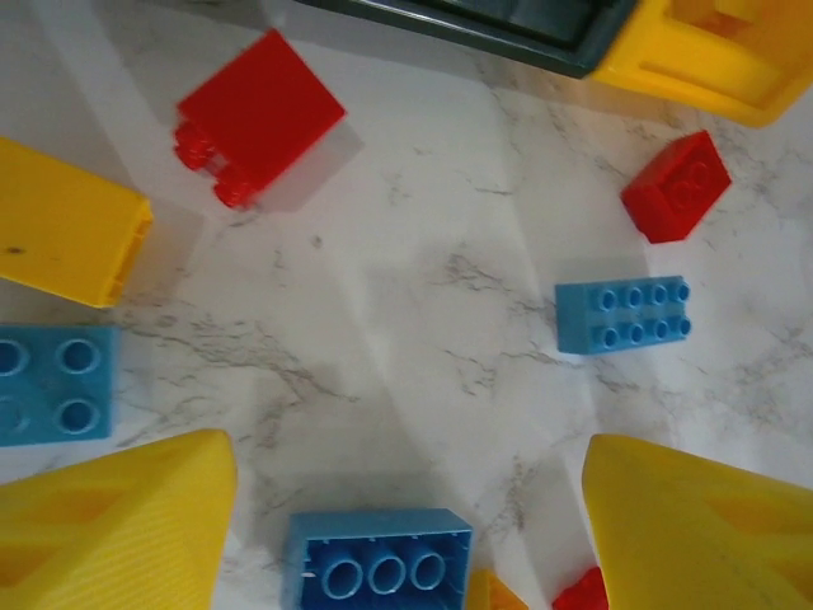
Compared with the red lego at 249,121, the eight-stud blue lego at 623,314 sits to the right in the photo.
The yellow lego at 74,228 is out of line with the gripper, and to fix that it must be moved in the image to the right.
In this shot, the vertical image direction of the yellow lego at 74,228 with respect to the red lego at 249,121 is down.
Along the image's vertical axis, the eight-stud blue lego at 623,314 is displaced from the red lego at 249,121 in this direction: down.
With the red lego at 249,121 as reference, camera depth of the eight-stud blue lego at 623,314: farther.
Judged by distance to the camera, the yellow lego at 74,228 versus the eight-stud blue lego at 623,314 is closer.
